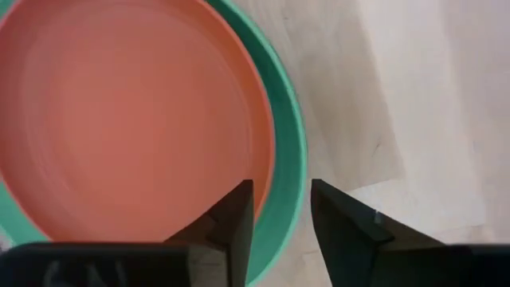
end effector lateral offset to the orange plate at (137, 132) = Left: 9.6 cm
axial distance tip to the orange plate = 8.1 cm
